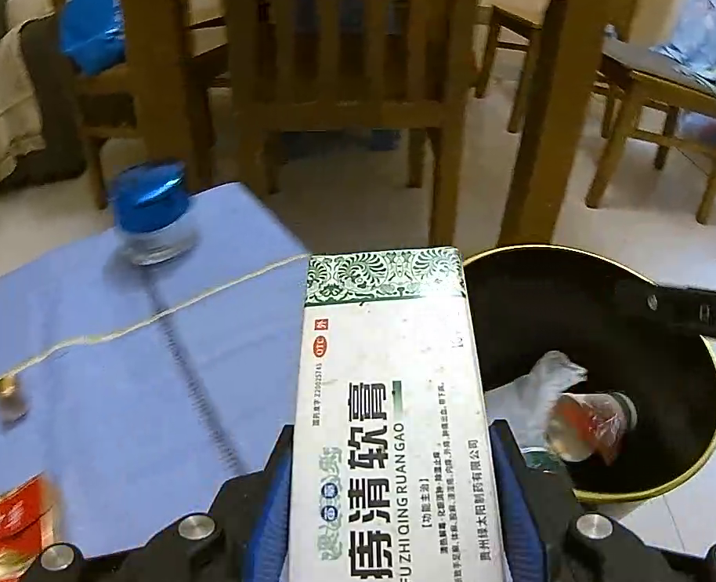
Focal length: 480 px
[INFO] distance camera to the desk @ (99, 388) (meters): 0.256
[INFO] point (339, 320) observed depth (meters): 0.140
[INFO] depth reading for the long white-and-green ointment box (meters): 0.097
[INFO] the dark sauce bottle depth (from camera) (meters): not found
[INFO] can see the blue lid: YES
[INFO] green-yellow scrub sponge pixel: not in view
